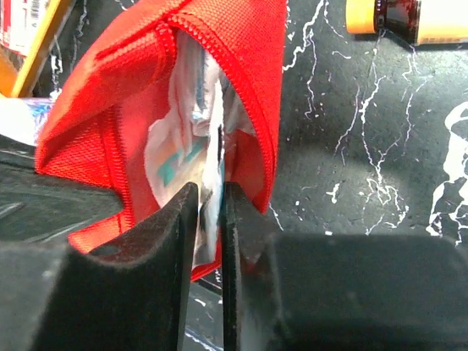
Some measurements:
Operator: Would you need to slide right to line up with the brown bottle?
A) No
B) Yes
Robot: B
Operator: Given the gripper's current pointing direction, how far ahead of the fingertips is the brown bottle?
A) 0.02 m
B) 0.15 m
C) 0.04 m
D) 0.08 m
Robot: D
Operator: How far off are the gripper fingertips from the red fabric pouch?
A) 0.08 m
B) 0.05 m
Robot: A
